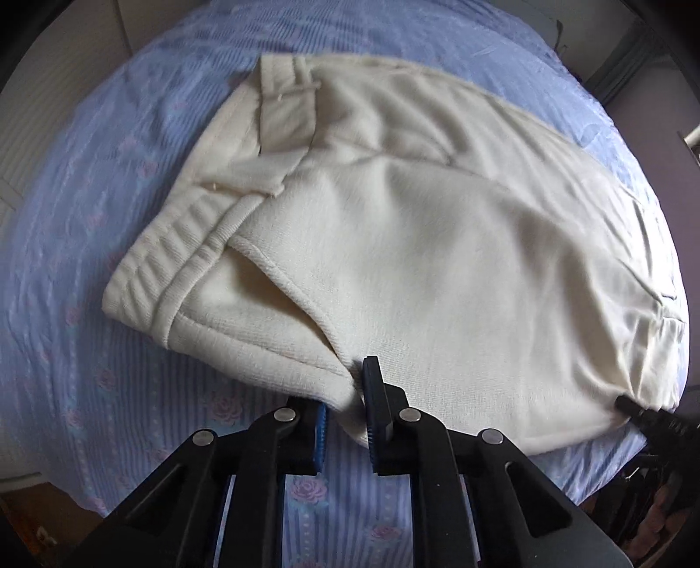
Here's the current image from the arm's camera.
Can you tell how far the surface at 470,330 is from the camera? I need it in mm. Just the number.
143

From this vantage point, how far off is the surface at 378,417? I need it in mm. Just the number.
77

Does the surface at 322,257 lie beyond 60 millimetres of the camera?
yes

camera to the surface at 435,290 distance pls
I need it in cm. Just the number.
14

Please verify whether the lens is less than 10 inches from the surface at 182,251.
yes

